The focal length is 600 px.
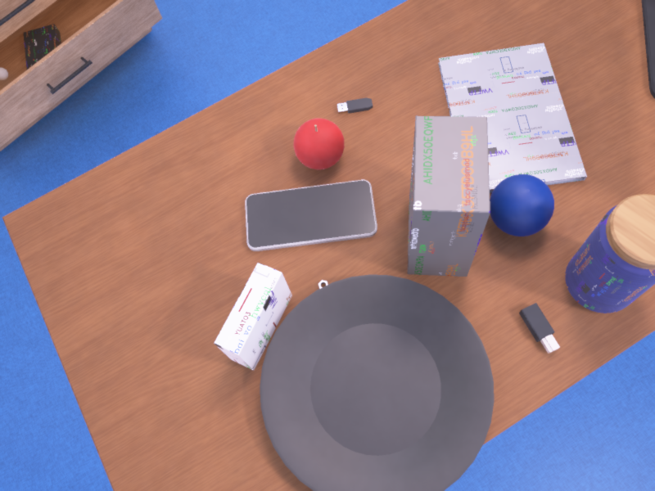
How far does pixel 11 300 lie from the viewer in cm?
160.3

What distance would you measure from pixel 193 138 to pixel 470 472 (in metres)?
0.995

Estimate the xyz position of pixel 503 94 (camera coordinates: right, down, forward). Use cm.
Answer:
(21.4, -18.4, 72.8)

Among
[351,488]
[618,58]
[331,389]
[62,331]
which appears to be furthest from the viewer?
[618,58]

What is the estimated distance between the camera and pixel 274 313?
0.622 m

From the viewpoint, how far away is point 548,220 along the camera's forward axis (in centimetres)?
62.4

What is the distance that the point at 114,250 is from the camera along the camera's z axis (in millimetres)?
702

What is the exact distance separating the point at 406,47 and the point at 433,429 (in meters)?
0.479

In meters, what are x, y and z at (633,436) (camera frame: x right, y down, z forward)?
(0.682, 0.427, 1.336)

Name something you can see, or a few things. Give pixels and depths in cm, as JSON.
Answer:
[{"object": "plate", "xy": [377, 388], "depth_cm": 60.9}, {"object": "box", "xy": [255, 317], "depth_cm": 57.7}, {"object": "phone", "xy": [310, 215], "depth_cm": 68.7}, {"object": "book", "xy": [515, 112], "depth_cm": 71.6}]

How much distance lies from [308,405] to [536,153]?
38.4cm

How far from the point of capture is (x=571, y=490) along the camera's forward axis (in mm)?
1304

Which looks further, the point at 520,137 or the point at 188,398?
the point at 520,137

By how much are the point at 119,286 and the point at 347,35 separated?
434 millimetres

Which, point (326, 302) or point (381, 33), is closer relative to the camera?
point (326, 302)

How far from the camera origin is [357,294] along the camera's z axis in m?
0.638

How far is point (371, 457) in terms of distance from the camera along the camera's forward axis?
22.94 inches

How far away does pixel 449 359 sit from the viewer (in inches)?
23.95
